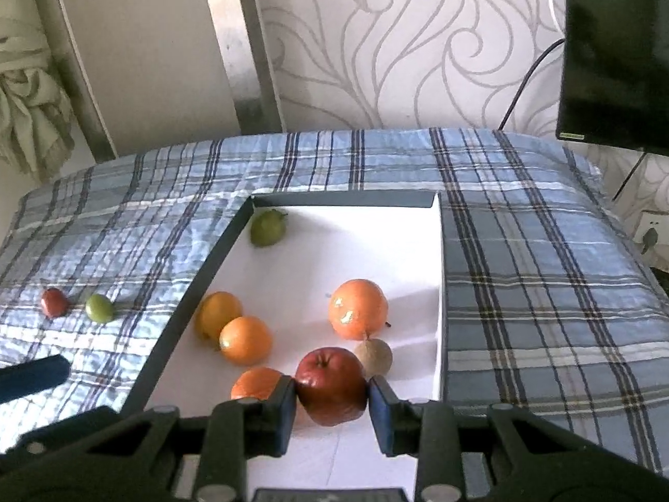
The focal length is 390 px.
Q1. Is the claim 'the green pear is nearer the camera than the red apple' false? Answer in JSON.
A1. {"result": "yes"}

Q2. If the arm drove the camera straight at either of the small brown fruit at pixel x=374, y=358 or the green pear at the same speed, which would leave less time to stop before impact? Answer in JSON.
A2. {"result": "the small brown fruit"}

Q3. Left or right: which direction should I push the blue plaid cloth at pixel x=530, y=283 to widen its gap from the photo's centre line? Answer in JSON.
A3. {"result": "right"}

Q4. Would someone who claims the blue plaid cloth at pixel x=530, y=283 lies left of the image centre be mistaken? Answer in JSON.
A4. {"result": "yes"}

